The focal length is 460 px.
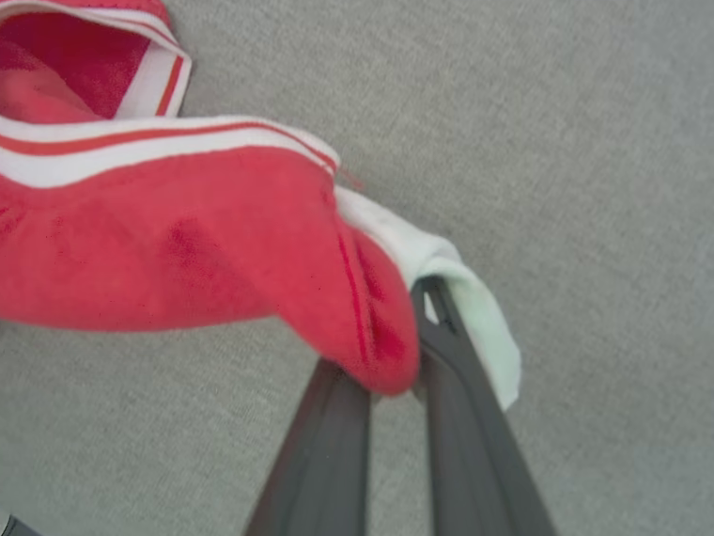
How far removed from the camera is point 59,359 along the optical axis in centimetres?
21.5

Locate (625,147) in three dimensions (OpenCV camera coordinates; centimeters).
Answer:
(12.3, -5.6, 19.8)

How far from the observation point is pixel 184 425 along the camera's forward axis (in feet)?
0.694

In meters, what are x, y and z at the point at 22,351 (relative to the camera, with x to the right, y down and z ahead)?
(-0.152, 0.037, 0.216)

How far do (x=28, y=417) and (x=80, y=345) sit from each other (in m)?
0.042

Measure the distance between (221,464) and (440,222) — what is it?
14.4 centimetres

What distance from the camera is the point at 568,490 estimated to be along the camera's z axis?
20.2cm

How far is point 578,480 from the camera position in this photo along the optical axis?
0.202 meters

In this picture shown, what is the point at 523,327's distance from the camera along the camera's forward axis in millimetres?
200

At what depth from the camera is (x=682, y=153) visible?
0.650 ft

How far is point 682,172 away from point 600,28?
7.8 cm

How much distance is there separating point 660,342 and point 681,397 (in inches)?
1.06

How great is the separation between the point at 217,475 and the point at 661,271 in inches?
8.69

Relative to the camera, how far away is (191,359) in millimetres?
209

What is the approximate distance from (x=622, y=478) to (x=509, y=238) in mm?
120

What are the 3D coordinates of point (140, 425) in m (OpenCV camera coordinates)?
(-0.096, 0.070, 0.213)

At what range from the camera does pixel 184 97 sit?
0.661 ft

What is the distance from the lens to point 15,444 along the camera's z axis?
0.218m
